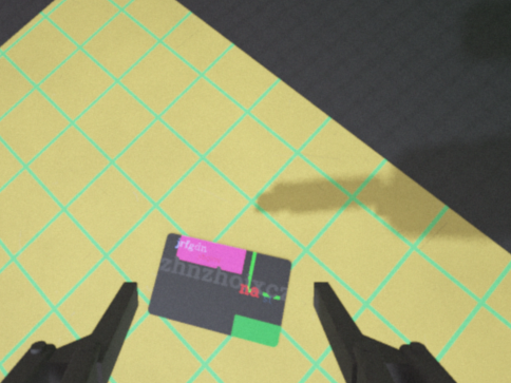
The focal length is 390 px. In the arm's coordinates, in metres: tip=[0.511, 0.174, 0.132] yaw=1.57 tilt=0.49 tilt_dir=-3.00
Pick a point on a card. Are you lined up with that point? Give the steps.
Card: pixel (221, 289)
Where the gripper would land: (236, 290)
Gap right in the image ~ -0.010 m
Gap up in the image ~ 0.001 m
Image right, in the arm's axes = (cos(yaw), sin(yaw)) = (cos(1.57), sin(1.57)) = (0.001, 1.000)
Image up, in the arm's axes = (-sin(yaw), cos(yaw)) = (-1.000, 0.001)
Move = gap right * image right + gap up * image up = -0.010 * (0.001, 1.000) + 0.001 * (-1.000, 0.001) = (-0.001, -0.010) m
Target = tip + move = (0.511, 0.174) + (-0.001, -0.010) = (0.510, 0.164) m
Length of the move = sqrt((-0.001)**2 + (-0.010)**2) = 0.010 m
Lined up (within 0.02 m)? 0.010 < 0.02, so yes
